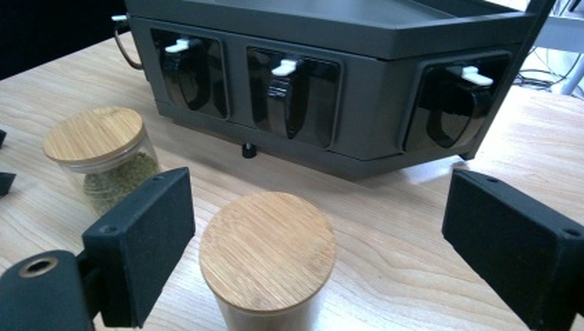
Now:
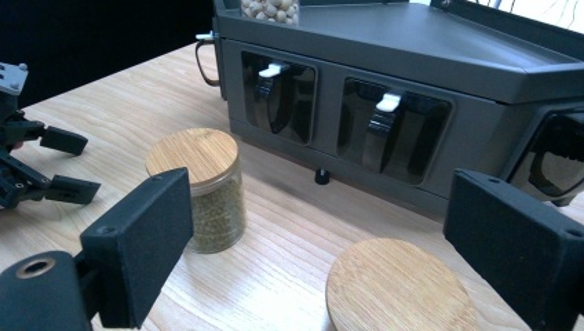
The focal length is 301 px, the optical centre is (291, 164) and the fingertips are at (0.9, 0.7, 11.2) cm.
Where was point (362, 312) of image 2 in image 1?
[231, 256]
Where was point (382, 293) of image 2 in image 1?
[253, 238]
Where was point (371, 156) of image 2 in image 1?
[276, 122]
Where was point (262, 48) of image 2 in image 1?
[169, 24]
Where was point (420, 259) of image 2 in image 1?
[296, 207]
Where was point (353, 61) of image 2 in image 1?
[250, 30]
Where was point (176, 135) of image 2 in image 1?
[81, 115]
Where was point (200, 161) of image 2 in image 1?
[101, 137]
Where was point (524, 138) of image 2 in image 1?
[411, 94]
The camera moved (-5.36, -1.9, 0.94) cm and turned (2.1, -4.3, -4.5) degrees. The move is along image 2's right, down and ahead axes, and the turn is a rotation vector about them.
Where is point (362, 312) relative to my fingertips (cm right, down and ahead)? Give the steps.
Same point in image 1: (231, 256)
Lens distortion: small
Without the rotation = (231, 256) rotated by (-2.1, 4.3, 4.5) degrees = (246, 263)
Parallax in x = 246 - 362 = -116 px
Pixels from centre = 246 - 291 = -45 px
Depth = (focal length × move right - pixels from centre × move ahead) / parallax = (301 × (-5.36) - (-45) × 0.94) / (-116) = (-1613.36 - (-42.3)) / (-116) = -1571.06 / (-116) = 13.5 cm
Right of the camera = (x - centre x) × depth / focal length = (362 - 291) × 13.5 / 301 = 3.2 cm
Down from the camera = (y - centre y) × depth / focal length = (312 - 164) × 13.5 / 301 = 6.6 cm
From the fingertips = (right, down, depth) - fingertips = (3.2, 6.6, 13.5) - (0.9, 0.7, 11.2) = (2.3, 5.9, 2.3) cm
Would closing now pinch that exact spot? no
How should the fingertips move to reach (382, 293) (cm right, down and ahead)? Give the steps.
Same point in image 1: (253, 238)
Lens distortion: small
Without the rotation = (253, 238) rotated by (-2.1, 4.3, 4.5) degrees = (269, 247)
Parallax in x = 269 - 382 = -113 px
Pixels from centre = 269 - 291 = -22 px
Depth = (focal length × move right - pixels from centre × move ahead) / parallax = (301 × (-5.36) - (-22) × 0.94) / (-113) = (-1613.36 - (-20.68)) / (-113) = -1592.68 / (-113) = 14.1 cm
Right of the camera = (x - centre x) × depth / focal length = (382 - 291) × 14.1 / 301 = 4.3 cm
Down from the camera = (y - centre y) × depth / focal length = (293 - 164) × 14.1 / 301 = 6.0 cm
From the fingertips = (right, down, depth) - fingertips = (4.3, 6.0, 14.1) - (0.9, 0.7, 11.2) = (3.4, 5.3, 2.9) cm
Would closing now pinch that exact spot? no
